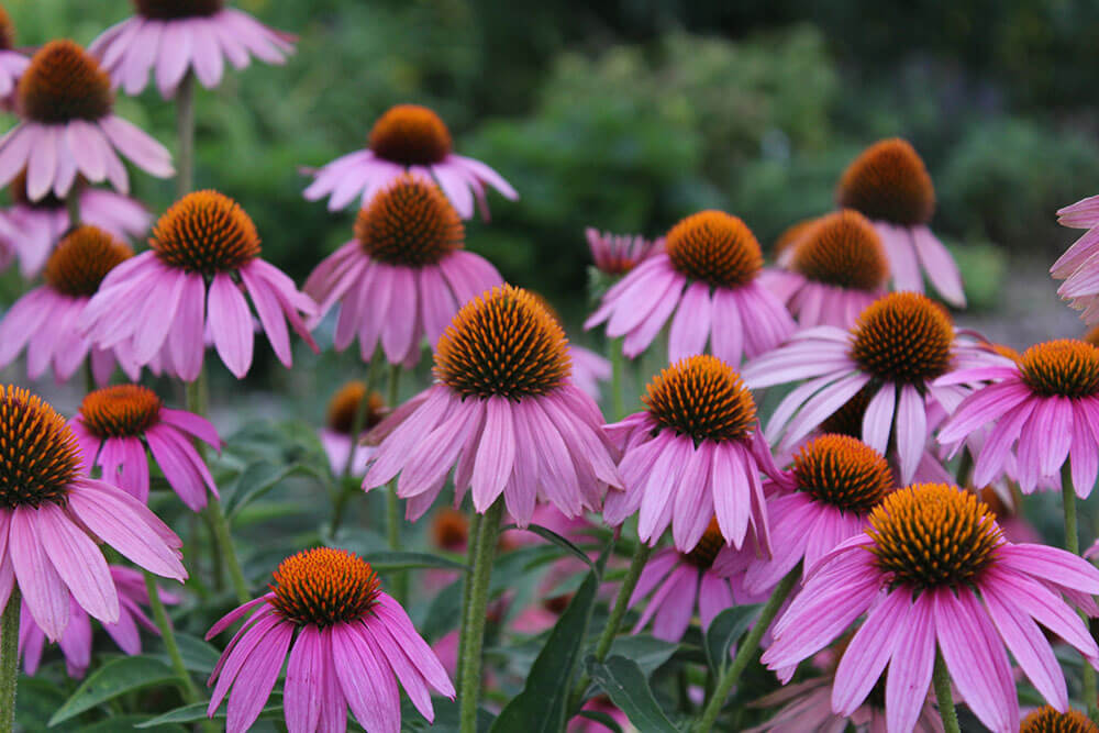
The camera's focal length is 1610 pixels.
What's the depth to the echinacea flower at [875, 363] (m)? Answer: 0.531
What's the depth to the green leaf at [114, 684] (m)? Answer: 0.489
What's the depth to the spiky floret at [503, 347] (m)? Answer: 0.460
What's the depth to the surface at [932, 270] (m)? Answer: 0.677
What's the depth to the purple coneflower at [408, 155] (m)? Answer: 0.648
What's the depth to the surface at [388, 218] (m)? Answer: 0.565
